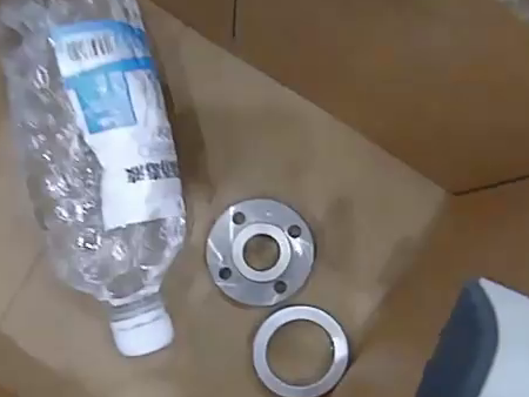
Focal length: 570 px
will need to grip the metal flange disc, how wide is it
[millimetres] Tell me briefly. Close to 58 millimetres.
